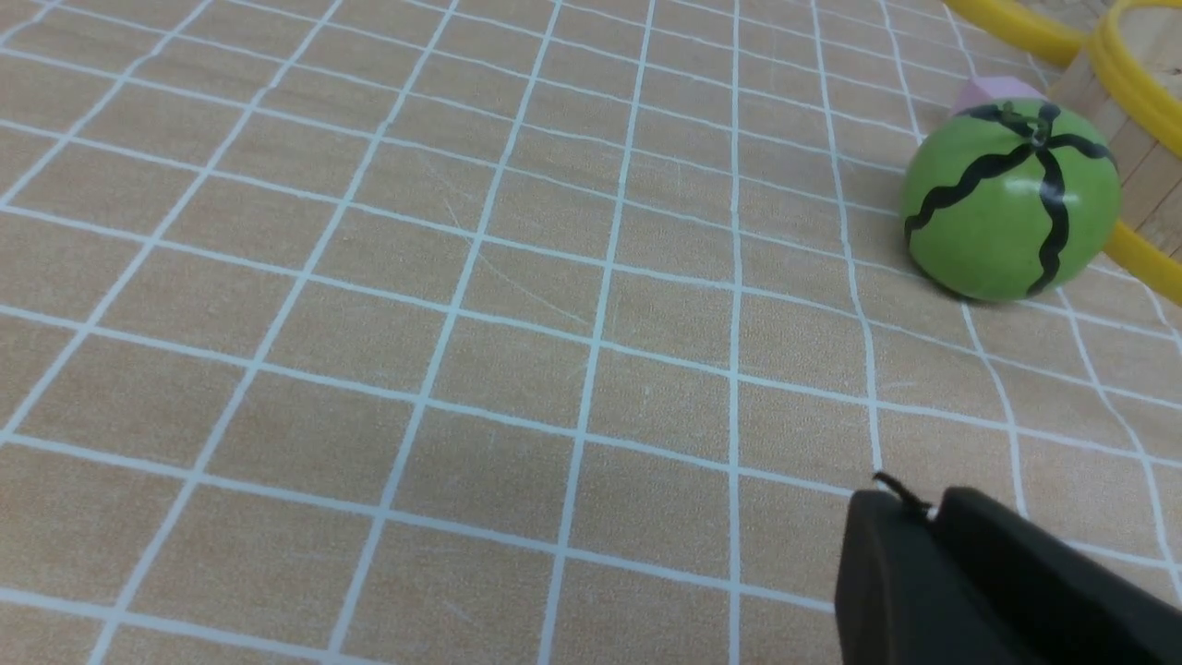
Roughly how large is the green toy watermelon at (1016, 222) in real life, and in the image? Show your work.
Real size ~ 7.1 cm
Endpoints: (983, 106), (1036, 293)
Apparent size = sqrt((1036 - 983)**2 + (293 - 106)**2) = 194 px
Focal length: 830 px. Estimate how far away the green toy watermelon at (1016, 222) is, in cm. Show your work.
Distance from the camera = focal length * real size / apparent size = 830 * 7.1 / 194 = 30.4 cm
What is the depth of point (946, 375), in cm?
30.1
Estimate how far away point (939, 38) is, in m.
0.522
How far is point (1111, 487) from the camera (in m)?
0.282
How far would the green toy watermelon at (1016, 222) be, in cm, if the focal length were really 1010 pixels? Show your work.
Distance from the camera = focal length * real size / apparent size = 1010 * 7.1 / 194 = 37.0 cm
